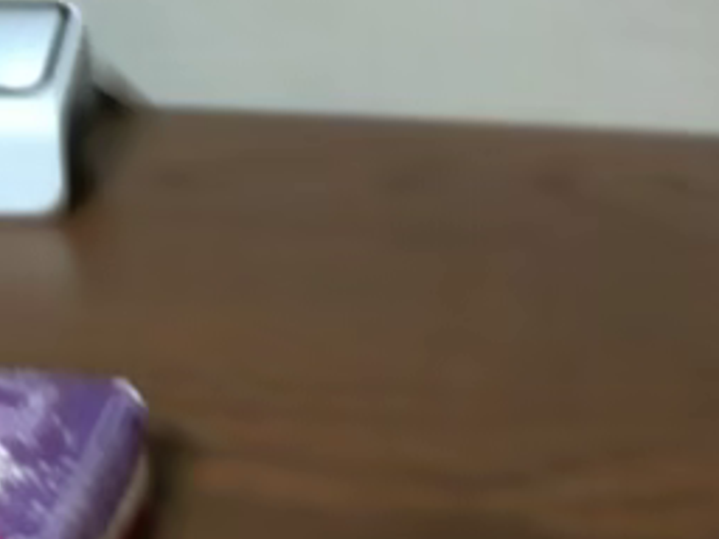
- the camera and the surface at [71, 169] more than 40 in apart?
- no
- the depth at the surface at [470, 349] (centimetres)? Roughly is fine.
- About 40 cm.
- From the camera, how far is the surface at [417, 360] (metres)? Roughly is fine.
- Its depth is about 0.39 m.
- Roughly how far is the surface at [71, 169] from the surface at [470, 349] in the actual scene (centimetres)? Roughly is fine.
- The distance is about 24 cm.
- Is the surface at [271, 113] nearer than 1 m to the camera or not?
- yes
